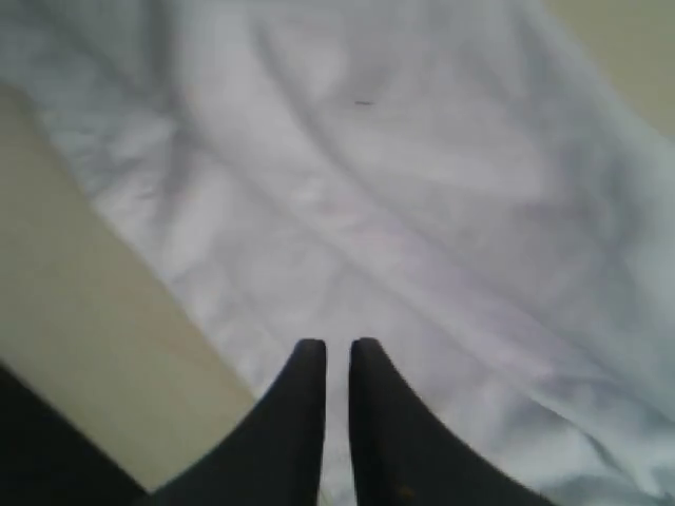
As far as I can tell, the point at <50, 171> is 24.7cm from the camera.
The point at <357, 220> sits 21.4cm from the camera.
The depth of the point at <477, 383> is 21.1cm.
Along the camera's viewing axis, the point at <259, 159> is 21.4cm out.
The point at <611, 113> sits 18.7cm from the camera.
Straight-line distance, the point at <611, 113> to the point at <357, 220>: 10.1cm.
The 3D distance between the point at <259, 159> and the point at <477, 383> comes to 12.6cm.
The point at <663, 230> and the point at <50, 171> are 26.0cm apart.
